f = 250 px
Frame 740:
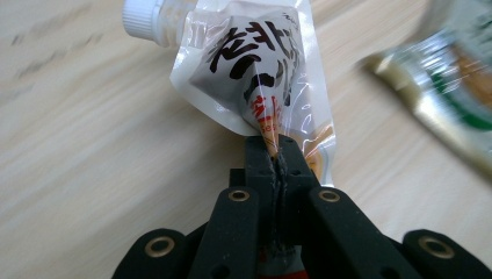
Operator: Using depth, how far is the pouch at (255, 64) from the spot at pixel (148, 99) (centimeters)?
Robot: Around 8.8 cm.
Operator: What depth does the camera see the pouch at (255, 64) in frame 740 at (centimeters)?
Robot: Around 8.7 cm.
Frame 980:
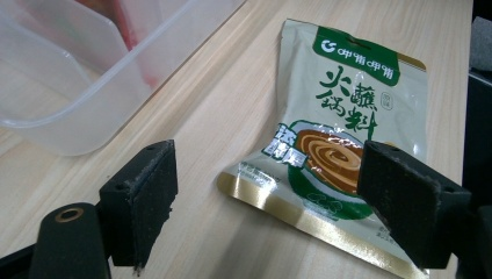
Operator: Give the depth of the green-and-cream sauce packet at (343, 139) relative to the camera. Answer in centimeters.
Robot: Around 15.7 cm.
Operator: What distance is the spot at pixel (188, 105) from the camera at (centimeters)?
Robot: Around 17.4 cm.
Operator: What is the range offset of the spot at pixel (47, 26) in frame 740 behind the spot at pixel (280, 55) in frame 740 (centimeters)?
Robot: Around 6.6 cm.
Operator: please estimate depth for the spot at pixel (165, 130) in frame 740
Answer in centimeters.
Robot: Around 14.4 cm.
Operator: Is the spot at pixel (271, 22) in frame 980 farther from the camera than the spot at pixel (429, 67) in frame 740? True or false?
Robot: True.
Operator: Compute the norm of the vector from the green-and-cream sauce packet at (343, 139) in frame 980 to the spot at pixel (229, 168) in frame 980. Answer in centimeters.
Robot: Around 7.3 cm.
